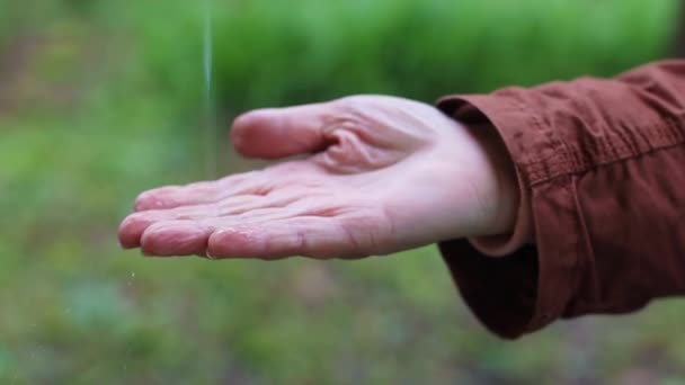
| the jacket cuff @ [524, 263] depth value (cm) | 60.7 |
